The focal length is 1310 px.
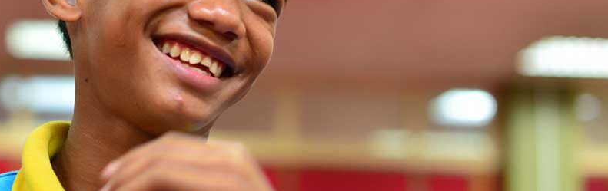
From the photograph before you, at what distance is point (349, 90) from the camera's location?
32.4 feet

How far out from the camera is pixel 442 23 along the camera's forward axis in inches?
305

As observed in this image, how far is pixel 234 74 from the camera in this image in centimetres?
94

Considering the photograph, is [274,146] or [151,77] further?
[274,146]

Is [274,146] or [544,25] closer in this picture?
[544,25]

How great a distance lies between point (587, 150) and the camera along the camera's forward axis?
10.2 metres

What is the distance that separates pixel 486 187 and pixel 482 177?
86 mm

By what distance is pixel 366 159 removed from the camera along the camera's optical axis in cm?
1008

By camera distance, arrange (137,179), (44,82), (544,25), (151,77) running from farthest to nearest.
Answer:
(44,82)
(544,25)
(151,77)
(137,179)

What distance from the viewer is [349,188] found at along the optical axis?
32.6 ft

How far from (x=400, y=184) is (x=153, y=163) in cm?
948

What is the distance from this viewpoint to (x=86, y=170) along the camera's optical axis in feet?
3.26

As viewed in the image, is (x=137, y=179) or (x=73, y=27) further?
(x=73, y=27)

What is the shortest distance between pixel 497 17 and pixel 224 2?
6741 mm

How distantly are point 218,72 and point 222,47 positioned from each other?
0.02 m

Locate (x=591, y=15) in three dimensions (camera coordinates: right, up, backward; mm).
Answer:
(1593, 445, -7333)

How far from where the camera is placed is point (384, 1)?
7149mm

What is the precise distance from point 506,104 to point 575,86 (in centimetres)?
54

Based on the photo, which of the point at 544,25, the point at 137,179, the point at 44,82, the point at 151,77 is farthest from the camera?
the point at 44,82

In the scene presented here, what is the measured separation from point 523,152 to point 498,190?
14.3 inches

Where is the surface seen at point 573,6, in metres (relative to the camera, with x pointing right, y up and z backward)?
(1.45, 0.48, -7.13)

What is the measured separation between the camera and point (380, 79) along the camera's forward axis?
9.64 metres

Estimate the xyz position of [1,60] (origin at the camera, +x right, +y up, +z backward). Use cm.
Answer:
(-212, 25, -908)
